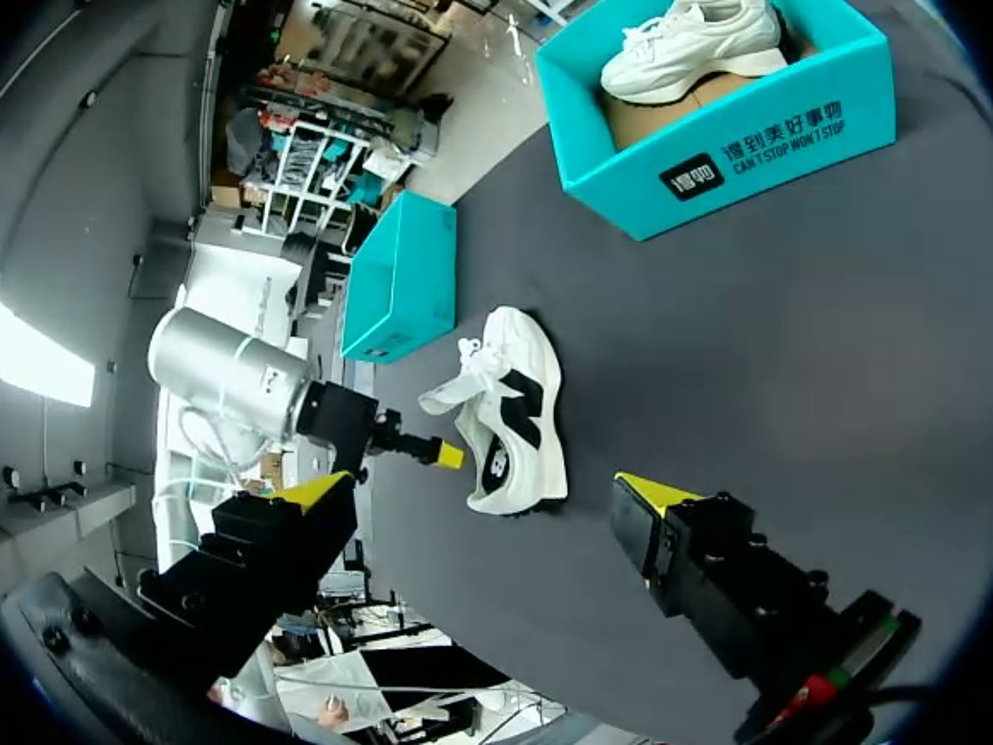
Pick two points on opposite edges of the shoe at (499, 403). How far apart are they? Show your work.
True span ≈ 23.5 cm
Endpoints: (469, 340), (545, 499)
Span in the image = √((545 - 469)² + (499 - 340)²) = 176 px
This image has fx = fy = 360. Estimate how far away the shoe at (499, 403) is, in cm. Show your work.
Depth = focal length × true span / span in the image = 360 × 23.5 / 176 = 48.1 cm
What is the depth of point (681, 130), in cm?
22.0
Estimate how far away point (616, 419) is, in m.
0.39
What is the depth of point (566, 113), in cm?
36.1
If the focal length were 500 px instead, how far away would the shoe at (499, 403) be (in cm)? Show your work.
Depth = focal length × true span / span in the image = 500 × 23.5 / 176 = 66.8 cm
